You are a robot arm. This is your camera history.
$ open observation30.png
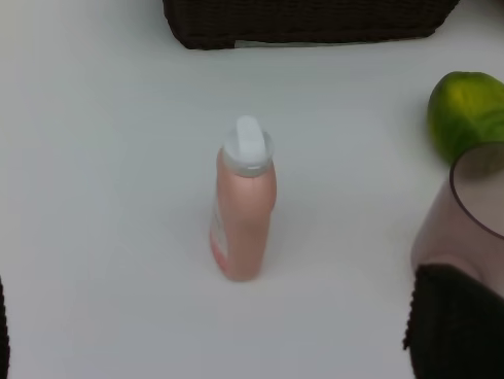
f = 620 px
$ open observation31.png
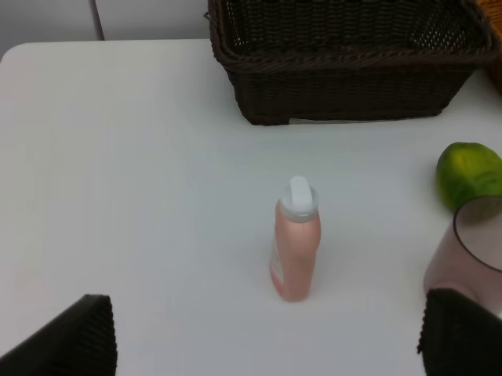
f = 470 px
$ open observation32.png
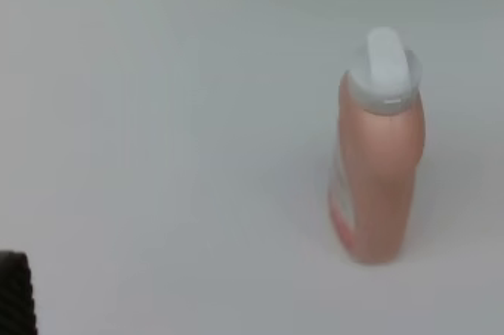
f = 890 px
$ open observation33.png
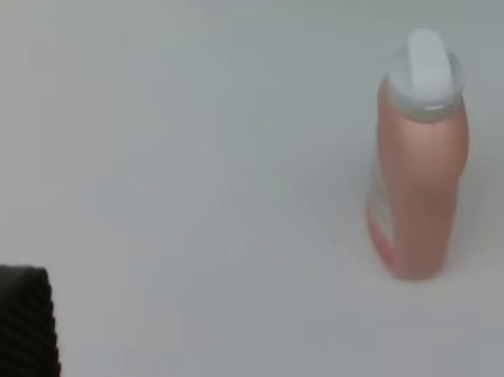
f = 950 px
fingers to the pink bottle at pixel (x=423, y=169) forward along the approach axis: 0.197 m
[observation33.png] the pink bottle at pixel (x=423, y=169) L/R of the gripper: Right
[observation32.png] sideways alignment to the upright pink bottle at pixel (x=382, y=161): Right 0.029 m
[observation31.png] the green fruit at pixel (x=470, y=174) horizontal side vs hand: Right
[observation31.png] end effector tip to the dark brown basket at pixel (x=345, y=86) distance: 0.397 m
